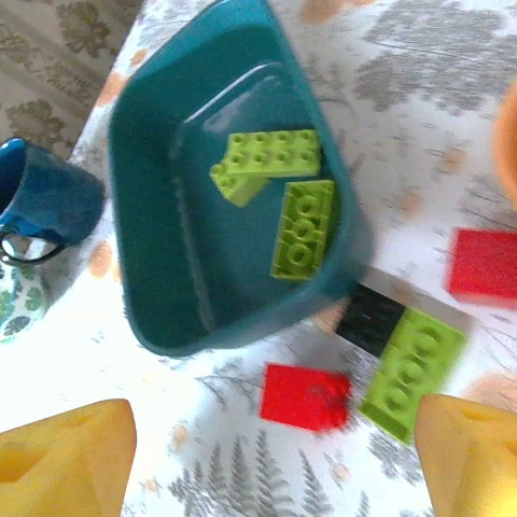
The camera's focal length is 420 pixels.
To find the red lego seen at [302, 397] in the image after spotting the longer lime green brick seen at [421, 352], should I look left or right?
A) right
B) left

B) left

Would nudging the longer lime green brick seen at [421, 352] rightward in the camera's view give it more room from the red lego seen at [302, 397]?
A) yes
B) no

A) yes

